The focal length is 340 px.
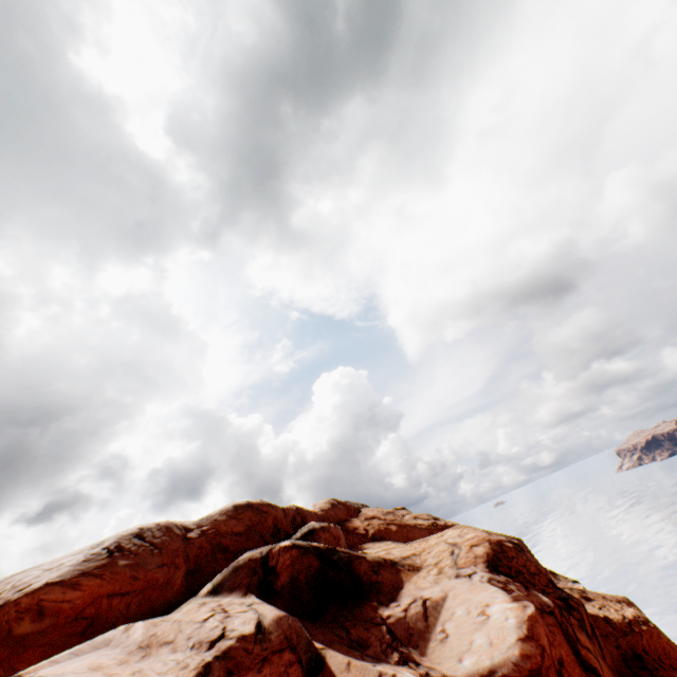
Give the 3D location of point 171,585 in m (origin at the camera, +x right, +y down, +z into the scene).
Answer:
(-9.95, 14.75, 20.22)

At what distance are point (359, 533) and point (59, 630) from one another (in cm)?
2192

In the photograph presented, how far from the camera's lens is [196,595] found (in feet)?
60.8

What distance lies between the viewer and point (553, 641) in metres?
14.8

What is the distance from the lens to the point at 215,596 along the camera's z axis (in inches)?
704

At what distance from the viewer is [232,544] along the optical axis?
23.4 metres

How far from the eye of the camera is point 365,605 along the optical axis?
17.7 meters

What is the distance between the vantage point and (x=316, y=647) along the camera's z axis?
14.1 metres

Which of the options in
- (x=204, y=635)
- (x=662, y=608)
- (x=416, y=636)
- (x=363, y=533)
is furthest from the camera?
(x=662, y=608)

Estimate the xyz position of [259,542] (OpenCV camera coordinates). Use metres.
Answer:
(-5.72, 14.79, 24.58)

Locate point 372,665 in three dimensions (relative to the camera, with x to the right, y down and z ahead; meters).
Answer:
(1.33, 12.64, 13.07)

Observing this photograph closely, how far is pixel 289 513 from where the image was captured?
28.5m

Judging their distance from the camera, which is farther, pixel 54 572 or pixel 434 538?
pixel 434 538

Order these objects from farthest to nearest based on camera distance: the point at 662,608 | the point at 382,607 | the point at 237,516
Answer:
the point at 662,608 → the point at 237,516 → the point at 382,607

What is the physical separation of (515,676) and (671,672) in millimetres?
16434

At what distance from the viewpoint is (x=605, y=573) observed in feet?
250

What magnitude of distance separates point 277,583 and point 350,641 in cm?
515

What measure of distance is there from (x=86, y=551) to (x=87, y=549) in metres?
0.49

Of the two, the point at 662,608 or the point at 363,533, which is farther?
the point at 662,608

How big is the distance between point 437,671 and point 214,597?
1133 cm

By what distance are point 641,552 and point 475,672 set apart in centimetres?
9903

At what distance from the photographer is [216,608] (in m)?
16.0

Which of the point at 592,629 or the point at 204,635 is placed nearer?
the point at 204,635
